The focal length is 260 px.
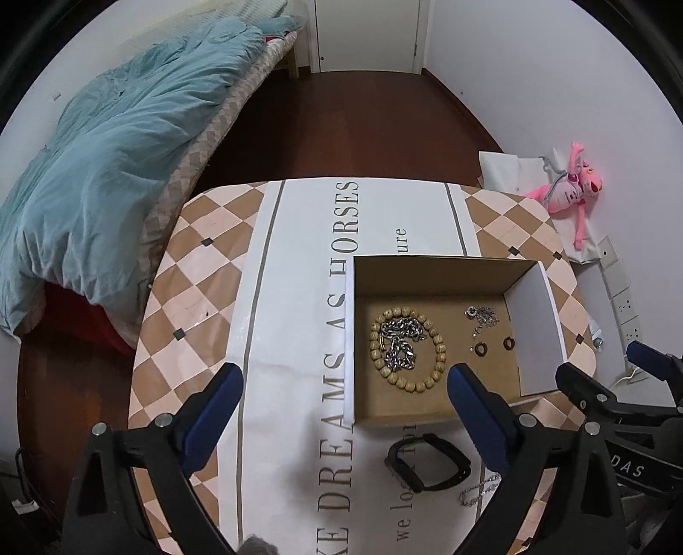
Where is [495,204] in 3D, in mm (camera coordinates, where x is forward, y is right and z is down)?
(315, 217, -122)

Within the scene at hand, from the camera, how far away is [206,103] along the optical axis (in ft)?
1.31

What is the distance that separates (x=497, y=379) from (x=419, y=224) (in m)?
0.20

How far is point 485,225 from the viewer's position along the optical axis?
0.976 feet

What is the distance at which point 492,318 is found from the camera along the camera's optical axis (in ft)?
0.79

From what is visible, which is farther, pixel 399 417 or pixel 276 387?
pixel 276 387

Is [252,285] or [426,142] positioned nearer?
[252,285]

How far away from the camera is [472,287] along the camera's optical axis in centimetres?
23.5

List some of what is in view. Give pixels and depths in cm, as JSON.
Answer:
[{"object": "cardboard box", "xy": [431, 265], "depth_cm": 20.4}, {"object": "table", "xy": [201, 273], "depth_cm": 27.3}]

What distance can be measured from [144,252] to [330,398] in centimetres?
35.1

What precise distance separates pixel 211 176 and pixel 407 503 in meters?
1.29

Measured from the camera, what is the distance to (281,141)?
111.7 centimetres

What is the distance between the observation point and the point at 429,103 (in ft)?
4.38

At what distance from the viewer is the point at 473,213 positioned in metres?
0.31

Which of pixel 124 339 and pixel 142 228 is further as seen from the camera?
pixel 124 339

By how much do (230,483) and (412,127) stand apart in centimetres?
151.2

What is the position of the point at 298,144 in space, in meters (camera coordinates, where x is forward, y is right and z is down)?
(1.093, -0.214, -0.688)

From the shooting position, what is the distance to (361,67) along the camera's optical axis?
5.271 feet
